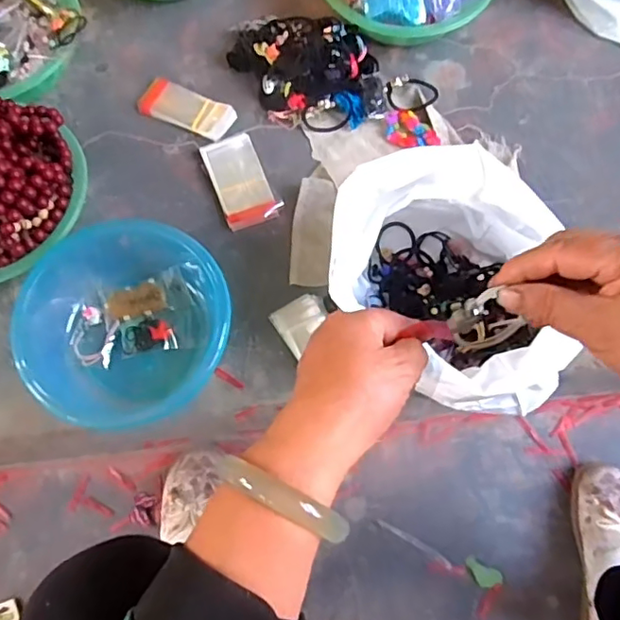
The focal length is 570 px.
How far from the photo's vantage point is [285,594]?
27.9cm

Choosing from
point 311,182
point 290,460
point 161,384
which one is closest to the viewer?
point 290,460

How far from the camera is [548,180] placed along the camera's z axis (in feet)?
2.424

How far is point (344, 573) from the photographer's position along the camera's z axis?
0.750 metres

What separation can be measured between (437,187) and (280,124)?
269mm

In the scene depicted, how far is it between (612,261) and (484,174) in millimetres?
314

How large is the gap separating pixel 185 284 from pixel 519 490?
52.1cm

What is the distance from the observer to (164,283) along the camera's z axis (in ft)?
2.244

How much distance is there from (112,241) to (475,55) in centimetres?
55.8

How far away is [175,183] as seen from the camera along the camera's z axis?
0.740 m

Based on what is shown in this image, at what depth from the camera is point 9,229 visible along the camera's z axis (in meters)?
0.618

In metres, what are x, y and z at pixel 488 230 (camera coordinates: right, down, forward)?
(0.207, -0.093, 0.668)

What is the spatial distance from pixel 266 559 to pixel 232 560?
1.6 centimetres

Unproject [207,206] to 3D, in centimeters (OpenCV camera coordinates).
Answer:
(-13.0, -13.1, 72.7)

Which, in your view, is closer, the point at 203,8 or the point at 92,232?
the point at 92,232

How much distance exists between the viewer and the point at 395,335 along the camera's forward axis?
349 mm

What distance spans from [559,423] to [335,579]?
37.4cm

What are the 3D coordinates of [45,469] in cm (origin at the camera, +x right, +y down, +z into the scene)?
(-37.6, 22.7, 81.8)

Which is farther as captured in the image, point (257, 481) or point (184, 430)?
point (184, 430)

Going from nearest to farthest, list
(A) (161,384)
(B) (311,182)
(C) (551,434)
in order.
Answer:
1. (A) (161,384)
2. (B) (311,182)
3. (C) (551,434)

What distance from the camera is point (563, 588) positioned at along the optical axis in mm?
745

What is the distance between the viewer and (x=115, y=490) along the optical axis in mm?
801

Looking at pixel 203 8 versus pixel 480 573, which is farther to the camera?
pixel 203 8
